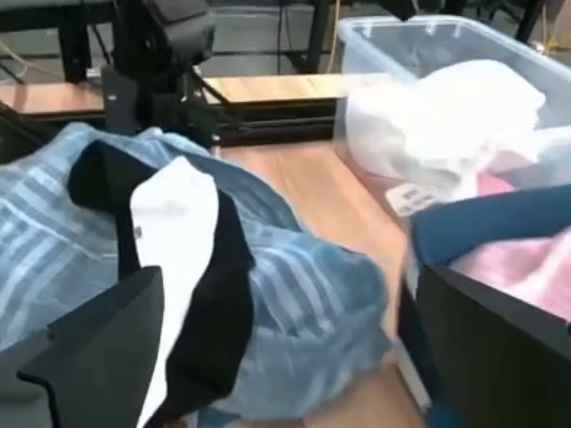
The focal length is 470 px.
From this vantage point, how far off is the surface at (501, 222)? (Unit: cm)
33.2 cm
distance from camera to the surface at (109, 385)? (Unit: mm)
73 mm
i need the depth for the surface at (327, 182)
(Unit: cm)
52.9 cm
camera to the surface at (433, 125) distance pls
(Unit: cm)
41.5 cm
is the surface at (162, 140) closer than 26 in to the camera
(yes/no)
yes
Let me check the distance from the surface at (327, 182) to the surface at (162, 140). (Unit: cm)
20.0 cm
